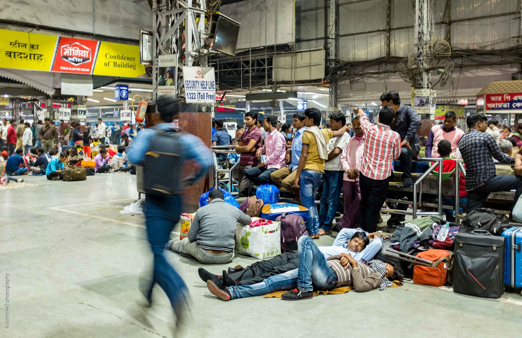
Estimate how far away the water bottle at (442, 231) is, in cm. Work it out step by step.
Edge pixels: (448, 223), (439, 241)
Real size ≈ 24.0 cm
Size in the image = √((448 - 439)² + (241 - 223)²) = 20 px
Focal length ≈ 500 px
Depth = focal length · real size / size in the image = 500 · 24.0 / 20 = 600.0 cm
